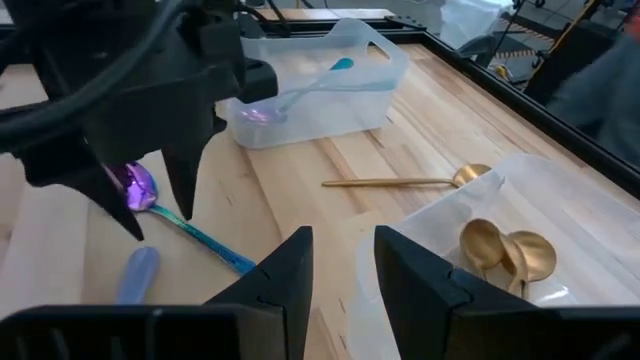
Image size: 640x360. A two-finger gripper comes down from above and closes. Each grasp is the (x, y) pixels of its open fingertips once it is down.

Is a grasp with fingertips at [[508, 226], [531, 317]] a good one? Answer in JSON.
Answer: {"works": true}

